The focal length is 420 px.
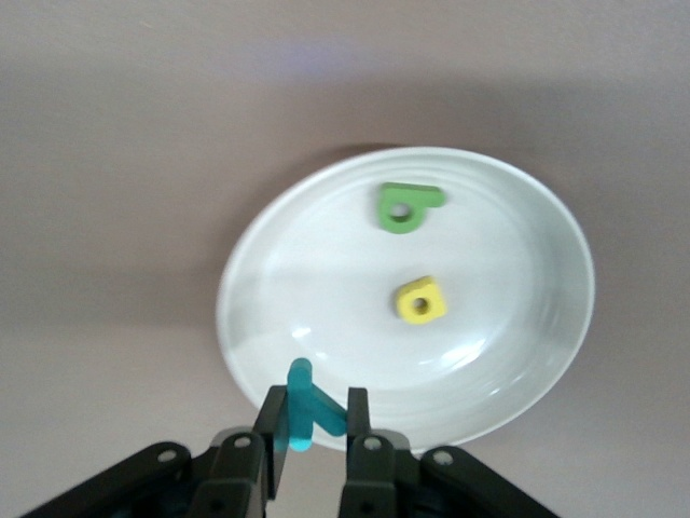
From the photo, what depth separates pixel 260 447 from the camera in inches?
4.58

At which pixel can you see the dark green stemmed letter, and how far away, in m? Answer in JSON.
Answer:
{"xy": [406, 204], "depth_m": 0.211}

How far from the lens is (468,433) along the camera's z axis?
26.9 cm

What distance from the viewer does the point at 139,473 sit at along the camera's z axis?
0.339 ft

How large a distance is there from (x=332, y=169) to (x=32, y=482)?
1.098 ft

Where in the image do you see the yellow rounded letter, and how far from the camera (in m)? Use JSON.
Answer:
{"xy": [419, 301], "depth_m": 0.241}

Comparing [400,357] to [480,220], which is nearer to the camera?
[480,220]

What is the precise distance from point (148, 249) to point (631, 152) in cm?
25.6

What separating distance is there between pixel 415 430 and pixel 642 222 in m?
0.185

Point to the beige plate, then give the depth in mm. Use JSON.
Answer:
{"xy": [518, 325], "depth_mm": 248}

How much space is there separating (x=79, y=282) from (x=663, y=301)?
0.345m

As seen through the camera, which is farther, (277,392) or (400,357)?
(400,357)

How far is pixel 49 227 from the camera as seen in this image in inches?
8.51

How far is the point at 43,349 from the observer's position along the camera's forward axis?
0.253 metres

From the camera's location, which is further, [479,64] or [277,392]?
[479,64]

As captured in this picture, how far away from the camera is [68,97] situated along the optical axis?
188 mm

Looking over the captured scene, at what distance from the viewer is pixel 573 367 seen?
0.900 feet

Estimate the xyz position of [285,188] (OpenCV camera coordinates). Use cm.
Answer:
(-3.2, -3.7, 21.1)

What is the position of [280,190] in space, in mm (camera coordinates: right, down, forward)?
(-34, -36, 212)

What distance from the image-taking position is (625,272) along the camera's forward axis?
0.242 meters
